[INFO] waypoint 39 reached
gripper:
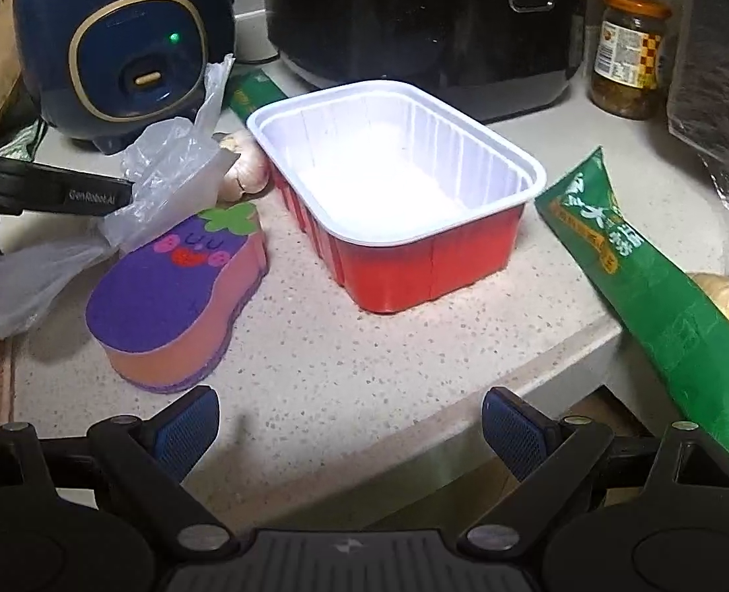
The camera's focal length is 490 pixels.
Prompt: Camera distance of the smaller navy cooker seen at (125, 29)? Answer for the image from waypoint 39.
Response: ~303 mm

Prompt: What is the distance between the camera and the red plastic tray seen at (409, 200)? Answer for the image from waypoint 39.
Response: ~301 mm

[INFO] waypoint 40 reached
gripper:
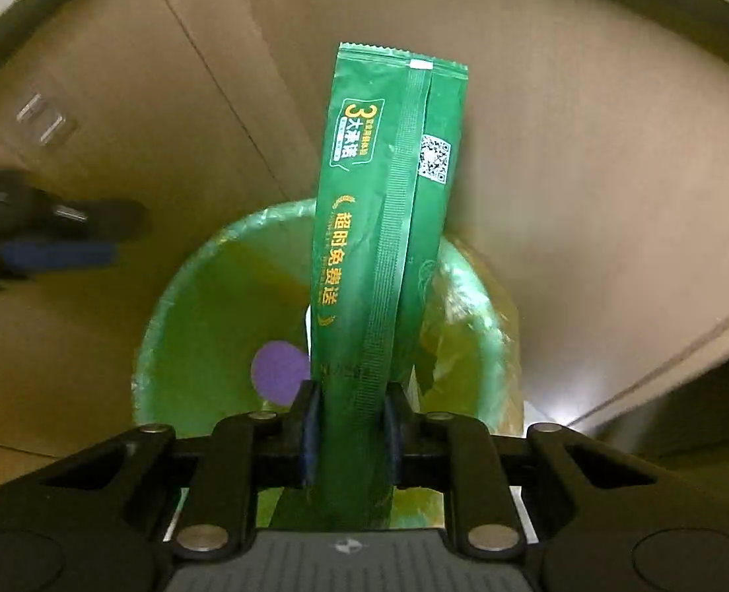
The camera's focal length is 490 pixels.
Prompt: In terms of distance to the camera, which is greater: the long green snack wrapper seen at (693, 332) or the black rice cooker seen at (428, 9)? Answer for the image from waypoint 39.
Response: the black rice cooker

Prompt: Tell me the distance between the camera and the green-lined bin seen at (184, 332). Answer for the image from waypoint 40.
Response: ~429 mm

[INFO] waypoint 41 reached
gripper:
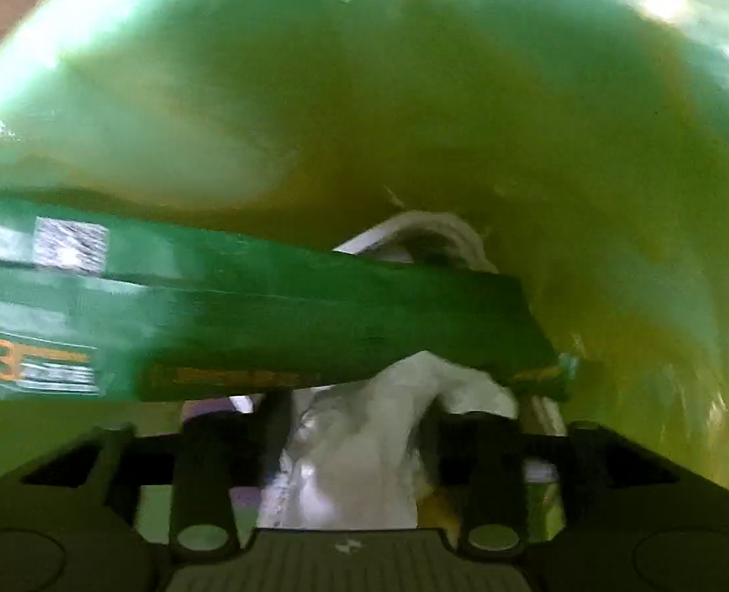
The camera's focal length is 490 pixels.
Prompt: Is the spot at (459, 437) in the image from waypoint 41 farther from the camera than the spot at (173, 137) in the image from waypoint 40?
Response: no

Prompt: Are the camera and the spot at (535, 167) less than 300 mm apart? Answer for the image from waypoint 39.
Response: yes

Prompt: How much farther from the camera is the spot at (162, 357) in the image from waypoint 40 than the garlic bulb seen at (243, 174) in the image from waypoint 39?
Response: 110 mm

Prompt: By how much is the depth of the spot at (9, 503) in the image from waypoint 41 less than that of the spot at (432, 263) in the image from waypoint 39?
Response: 163 mm

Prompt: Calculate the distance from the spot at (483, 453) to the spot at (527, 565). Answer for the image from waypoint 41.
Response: ~29 mm

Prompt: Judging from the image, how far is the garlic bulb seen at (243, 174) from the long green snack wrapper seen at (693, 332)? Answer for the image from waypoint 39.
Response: ~264 mm

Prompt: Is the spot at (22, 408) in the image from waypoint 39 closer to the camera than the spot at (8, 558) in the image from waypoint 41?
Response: no

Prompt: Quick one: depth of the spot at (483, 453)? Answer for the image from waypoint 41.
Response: ~79 mm

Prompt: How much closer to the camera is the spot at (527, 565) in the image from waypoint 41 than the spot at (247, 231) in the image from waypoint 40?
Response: 375 mm

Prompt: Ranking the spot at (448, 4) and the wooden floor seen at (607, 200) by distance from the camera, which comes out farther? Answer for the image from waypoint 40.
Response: the wooden floor seen at (607, 200)

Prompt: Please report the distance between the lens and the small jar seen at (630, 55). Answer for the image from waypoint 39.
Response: ~355 mm

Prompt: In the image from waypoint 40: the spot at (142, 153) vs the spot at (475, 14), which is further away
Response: the spot at (142, 153)

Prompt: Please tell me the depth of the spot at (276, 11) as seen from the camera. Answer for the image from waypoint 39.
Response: ~423 mm

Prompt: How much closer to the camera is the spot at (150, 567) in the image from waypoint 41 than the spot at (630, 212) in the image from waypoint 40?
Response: 188 mm

